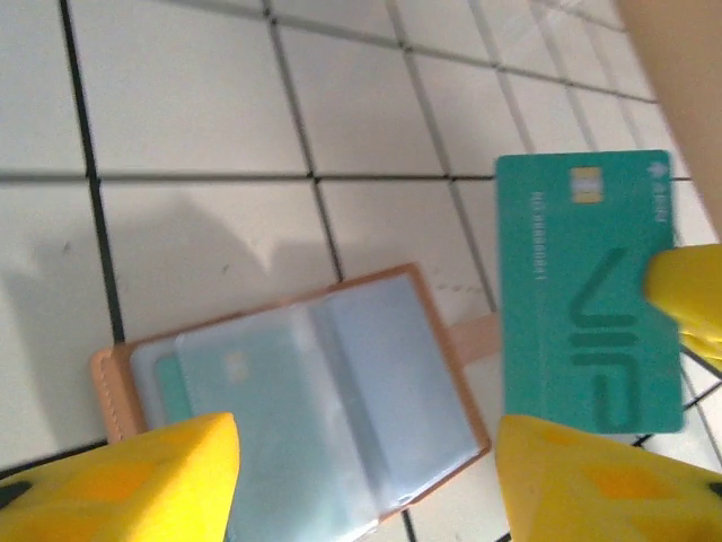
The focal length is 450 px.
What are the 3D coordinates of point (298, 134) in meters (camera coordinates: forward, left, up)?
(0.234, 0.032, 0.073)

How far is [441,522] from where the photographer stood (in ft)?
0.677

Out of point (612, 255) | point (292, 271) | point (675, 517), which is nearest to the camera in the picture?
point (675, 517)

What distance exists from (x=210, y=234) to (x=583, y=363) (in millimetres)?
151

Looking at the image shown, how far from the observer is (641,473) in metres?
0.069

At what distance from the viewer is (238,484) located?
159mm

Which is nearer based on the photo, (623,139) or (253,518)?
(253,518)

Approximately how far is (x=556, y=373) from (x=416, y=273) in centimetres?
11.8

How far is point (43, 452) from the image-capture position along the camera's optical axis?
0.142 meters

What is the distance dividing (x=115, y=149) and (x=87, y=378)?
0.304ft

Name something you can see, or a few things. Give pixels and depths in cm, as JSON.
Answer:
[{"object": "teal credit card", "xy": [586, 282], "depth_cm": 13.5}, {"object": "open card holder", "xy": [305, 384], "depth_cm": 18.8}]

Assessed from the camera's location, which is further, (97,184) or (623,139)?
(623,139)

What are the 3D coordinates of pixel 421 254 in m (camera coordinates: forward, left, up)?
(0.253, -0.035, 0.011)

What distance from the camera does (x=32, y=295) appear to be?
0.502 ft

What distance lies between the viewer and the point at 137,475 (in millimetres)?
71

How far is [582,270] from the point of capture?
13.5 cm

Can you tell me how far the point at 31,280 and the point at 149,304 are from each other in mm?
39

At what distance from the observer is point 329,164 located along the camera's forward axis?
0.785ft
